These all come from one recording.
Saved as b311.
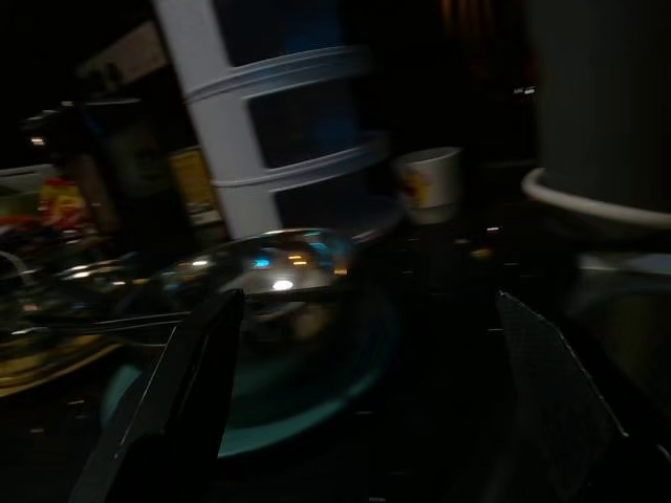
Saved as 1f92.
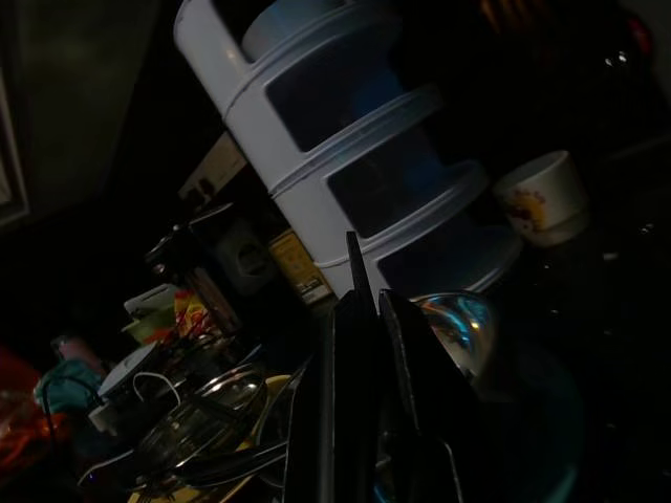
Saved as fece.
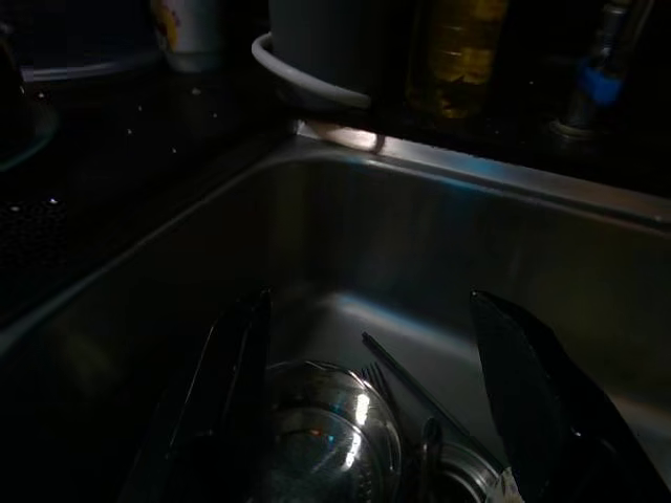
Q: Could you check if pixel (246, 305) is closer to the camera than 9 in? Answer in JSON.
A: {"estimate": true}
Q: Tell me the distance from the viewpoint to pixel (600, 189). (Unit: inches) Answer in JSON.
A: {"estimate_in": 13.1}
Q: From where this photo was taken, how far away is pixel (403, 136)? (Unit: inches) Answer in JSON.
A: {"estimate_in": 15.5}
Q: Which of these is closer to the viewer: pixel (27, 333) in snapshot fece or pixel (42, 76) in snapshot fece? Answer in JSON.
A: {"estimate": "pixel (27, 333) in snapshot fece"}
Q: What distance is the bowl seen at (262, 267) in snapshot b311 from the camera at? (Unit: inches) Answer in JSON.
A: {"estimate_in": 13.3}
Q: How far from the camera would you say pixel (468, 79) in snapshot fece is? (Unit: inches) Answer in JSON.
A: {"estimate_in": 15.4}
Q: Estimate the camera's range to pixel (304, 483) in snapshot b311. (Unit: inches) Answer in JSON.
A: {"estimate_in": 8.2}
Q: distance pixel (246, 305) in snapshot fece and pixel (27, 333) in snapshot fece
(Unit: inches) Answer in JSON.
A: {"estimate_in": 8.1}
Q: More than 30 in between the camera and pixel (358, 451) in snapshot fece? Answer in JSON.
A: {"estimate": false}
